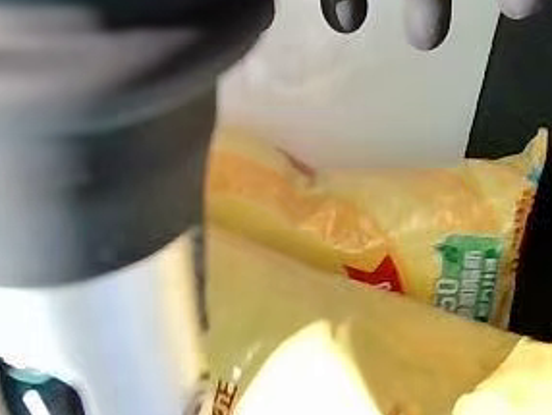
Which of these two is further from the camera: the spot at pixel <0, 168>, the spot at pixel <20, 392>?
The spot at pixel <20, 392>
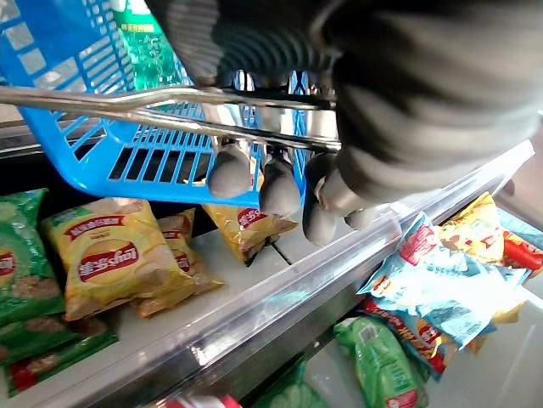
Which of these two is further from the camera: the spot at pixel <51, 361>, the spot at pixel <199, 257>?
The spot at pixel <199, 257>
